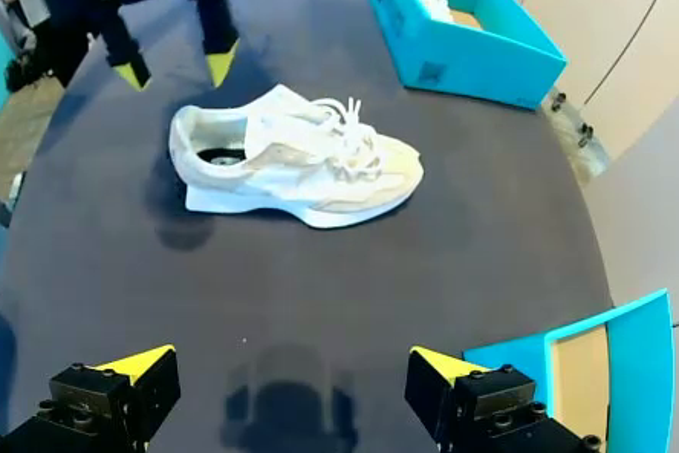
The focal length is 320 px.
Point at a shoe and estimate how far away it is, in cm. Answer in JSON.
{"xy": [297, 156], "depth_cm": 29.1}
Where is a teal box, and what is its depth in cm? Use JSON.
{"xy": [508, 61], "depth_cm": 38.2}
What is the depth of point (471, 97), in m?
0.473
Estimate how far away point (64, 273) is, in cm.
34.4
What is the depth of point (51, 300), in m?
0.329
